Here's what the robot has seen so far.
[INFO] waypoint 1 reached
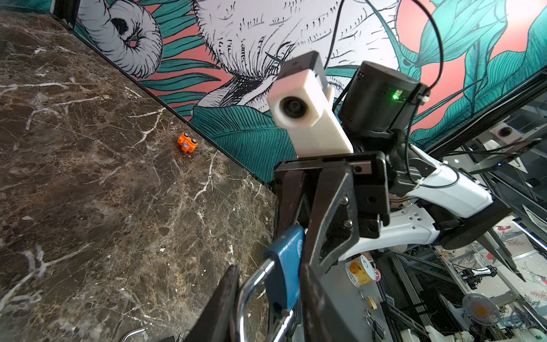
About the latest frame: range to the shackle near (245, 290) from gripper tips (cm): 1.2
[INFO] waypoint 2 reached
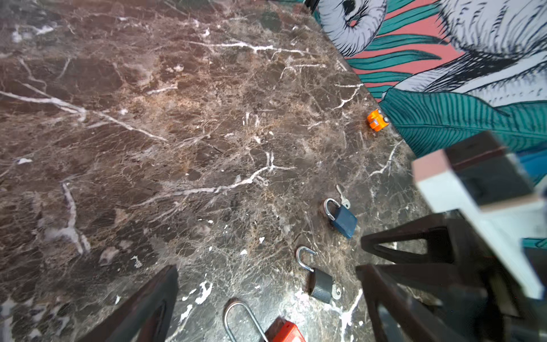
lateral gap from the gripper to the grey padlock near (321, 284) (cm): right 7.2
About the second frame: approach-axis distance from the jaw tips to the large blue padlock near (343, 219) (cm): 17.1
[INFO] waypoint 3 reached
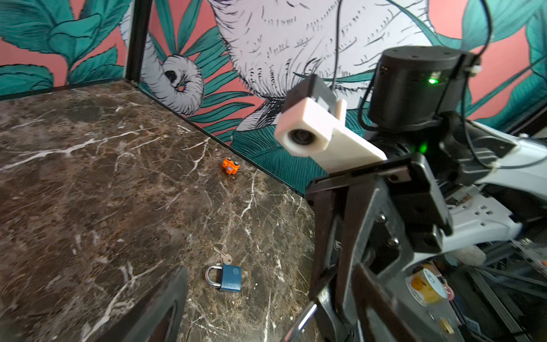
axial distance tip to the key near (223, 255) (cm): 19.0
